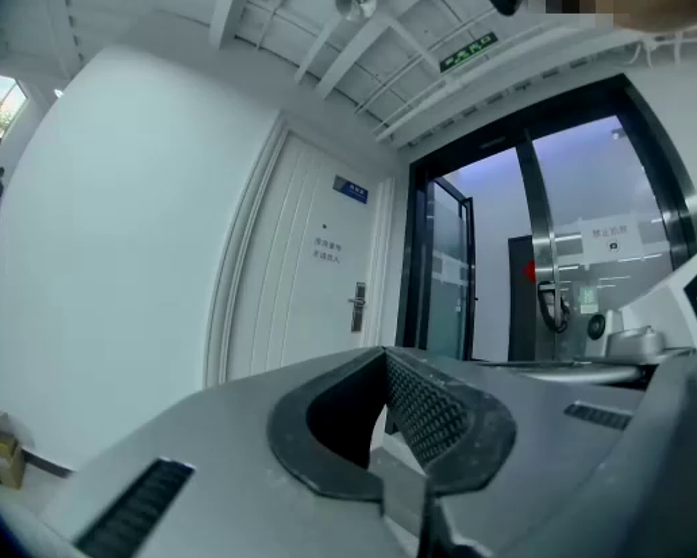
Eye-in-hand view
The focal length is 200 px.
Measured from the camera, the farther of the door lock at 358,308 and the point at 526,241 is the point at 526,241.
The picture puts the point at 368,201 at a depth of 4.7 ft.
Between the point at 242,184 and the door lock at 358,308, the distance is 3.4 ft.
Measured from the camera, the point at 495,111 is 3.2 ft away.
